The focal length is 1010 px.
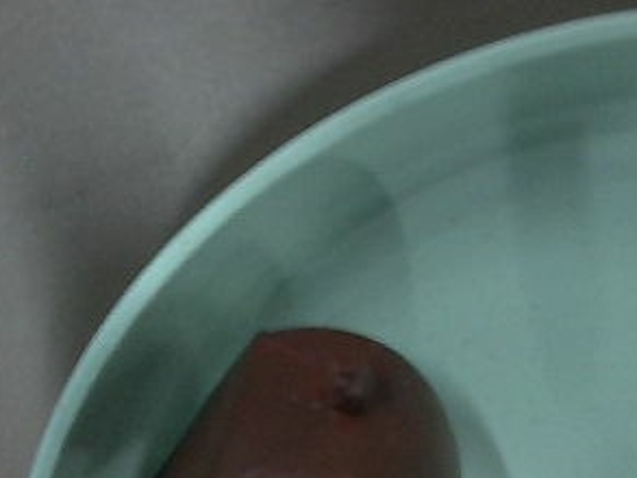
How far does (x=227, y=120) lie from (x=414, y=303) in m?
0.04

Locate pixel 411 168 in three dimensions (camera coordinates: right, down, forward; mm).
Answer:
(13, -10, 140)

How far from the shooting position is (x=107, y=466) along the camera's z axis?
5.72 inches

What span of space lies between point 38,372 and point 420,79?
3.23 inches

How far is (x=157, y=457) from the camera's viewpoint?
15.1 cm

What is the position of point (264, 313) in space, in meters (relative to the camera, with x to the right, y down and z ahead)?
(-0.008, 0.011, 0.149)

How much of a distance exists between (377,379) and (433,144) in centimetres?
3.3

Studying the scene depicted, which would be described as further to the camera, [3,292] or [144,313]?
[3,292]

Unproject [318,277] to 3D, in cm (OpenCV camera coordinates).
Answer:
(0.0, 0.6, 14.9)

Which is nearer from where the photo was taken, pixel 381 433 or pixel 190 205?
pixel 381 433

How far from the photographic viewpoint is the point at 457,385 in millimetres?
157

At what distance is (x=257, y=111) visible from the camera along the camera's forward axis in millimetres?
151

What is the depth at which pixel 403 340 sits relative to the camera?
0.15 m

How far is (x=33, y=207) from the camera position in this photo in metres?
0.16

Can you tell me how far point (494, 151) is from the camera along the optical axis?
141 millimetres

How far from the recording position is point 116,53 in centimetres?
15.0

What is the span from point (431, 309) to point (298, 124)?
0.03m

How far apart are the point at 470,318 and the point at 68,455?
2.46 inches

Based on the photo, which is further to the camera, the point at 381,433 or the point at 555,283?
the point at 555,283

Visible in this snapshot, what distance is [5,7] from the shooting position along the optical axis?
14.8 centimetres

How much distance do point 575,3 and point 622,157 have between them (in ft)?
0.08
